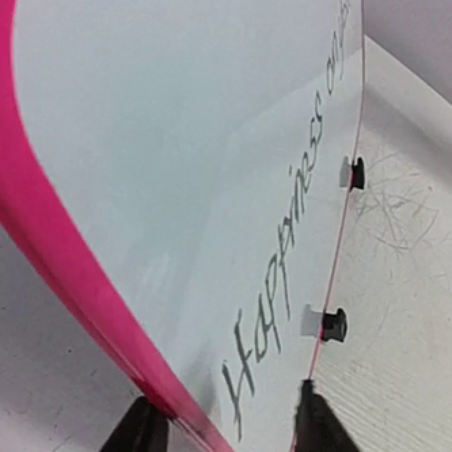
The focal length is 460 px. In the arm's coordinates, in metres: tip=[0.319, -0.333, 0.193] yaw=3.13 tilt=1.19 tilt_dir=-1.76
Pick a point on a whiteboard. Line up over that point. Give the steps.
Whiteboard: at (178, 132)
Where the gripper would land: (205, 424)
Gap right in the image ≈ -0.027 m
Gap up in the image ≈ 0.046 m
Image right, in the arm's axes = (cos(yaw), sin(yaw)) = (cos(3.13), sin(3.13)) = (-1.000, 0.012)
Image up, in the arm's axes = (-sin(yaw), cos(yaw)) = (-0.012, -1.000)
Move = gap right × image right + gap up × image up = -0.027 × (-1.000, 0.012) + 0.046 × (-0.012, -1.000) = (0.026, -0.046) m
Target = tip + move = (0.319, -0.333) + (0.026, -0.046) = (0.345, -0.379) m
Distance to move = √(0.026² + (-0.046)²) = 0.053 m
Lined up before the move (within 0.02 m)? 0.053 ≥ 0.02, so no
